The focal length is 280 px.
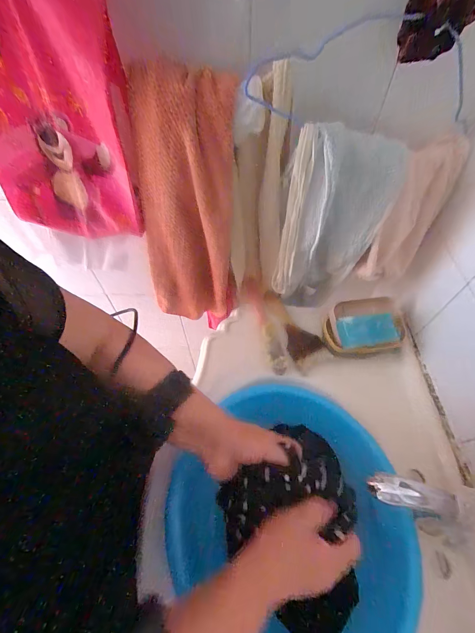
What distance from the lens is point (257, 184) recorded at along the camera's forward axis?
461 mm

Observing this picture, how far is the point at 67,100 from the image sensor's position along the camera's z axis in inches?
13.56

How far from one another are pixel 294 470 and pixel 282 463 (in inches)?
0.54

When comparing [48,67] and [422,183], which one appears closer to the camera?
[48,67]

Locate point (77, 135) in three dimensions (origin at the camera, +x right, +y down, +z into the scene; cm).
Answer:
(-21.5, -24.3, 37.4)

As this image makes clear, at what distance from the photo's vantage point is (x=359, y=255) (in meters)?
0.491

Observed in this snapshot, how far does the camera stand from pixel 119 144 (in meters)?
0.374

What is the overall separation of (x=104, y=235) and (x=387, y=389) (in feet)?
1.905

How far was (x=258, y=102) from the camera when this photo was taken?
306mm

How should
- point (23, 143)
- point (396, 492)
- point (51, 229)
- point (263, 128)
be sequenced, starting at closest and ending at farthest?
point (396, 492) → point (263, 128) → point (23, 143) → point (51, 229)

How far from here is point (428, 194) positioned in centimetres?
44.0

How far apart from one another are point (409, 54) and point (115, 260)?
52.3 centimetres

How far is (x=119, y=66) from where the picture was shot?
31.9cm

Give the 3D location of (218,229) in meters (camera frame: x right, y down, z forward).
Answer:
(-0.031, -0.142, 0.453)

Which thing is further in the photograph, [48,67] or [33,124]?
[33,124]

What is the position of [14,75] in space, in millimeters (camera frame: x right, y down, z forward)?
(-266, -288, 332)

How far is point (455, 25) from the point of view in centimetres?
30.1

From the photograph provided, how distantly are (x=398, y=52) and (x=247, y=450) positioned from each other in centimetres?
50.3

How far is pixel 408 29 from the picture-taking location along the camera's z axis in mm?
300

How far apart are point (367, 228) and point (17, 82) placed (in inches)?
19.92

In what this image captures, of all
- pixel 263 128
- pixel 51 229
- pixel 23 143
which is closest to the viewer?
pixel 263 128

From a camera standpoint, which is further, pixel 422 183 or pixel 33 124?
pixel 422 183

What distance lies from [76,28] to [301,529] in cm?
56.3
